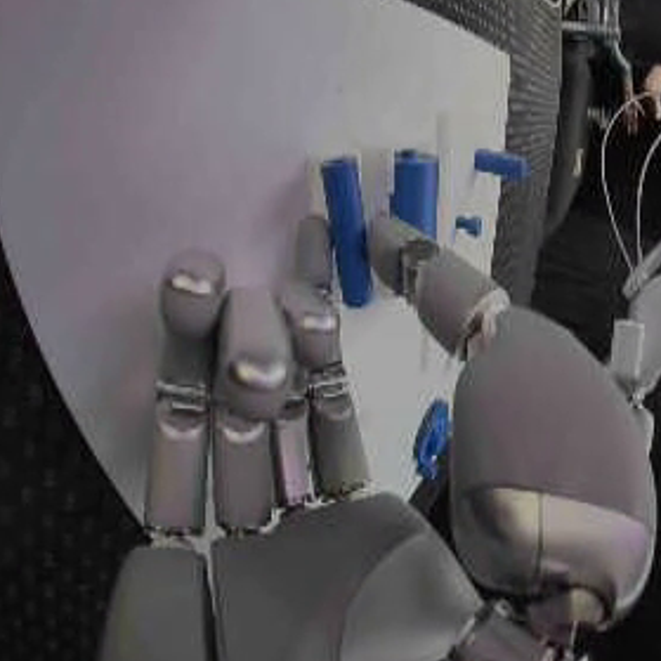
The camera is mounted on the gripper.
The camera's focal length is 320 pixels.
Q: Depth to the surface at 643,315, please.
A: ~225 millimetres.
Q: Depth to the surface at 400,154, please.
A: ~149 millimetres.
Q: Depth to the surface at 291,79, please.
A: ~111 millimetres.
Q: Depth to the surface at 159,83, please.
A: ~81 millimetres.
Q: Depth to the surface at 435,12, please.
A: ~156 millimetres.
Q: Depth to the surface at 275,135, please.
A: ~115 millimetres.
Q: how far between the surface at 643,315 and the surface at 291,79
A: ~369 millimetres.
